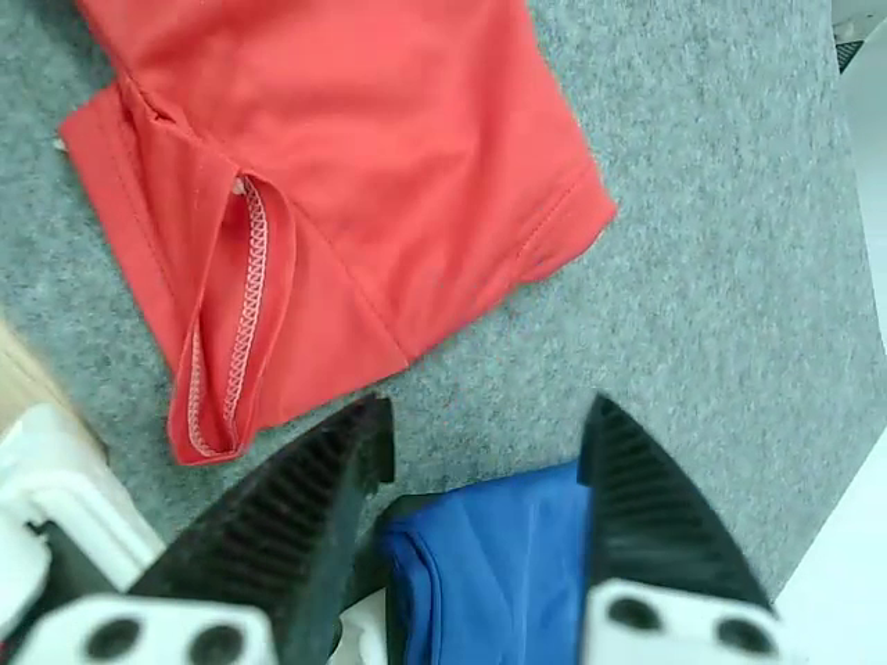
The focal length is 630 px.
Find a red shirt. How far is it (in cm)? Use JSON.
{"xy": [325, 180], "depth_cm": 23.7}
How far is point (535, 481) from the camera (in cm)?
28.4
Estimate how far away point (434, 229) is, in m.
0.26
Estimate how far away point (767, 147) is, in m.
0.39
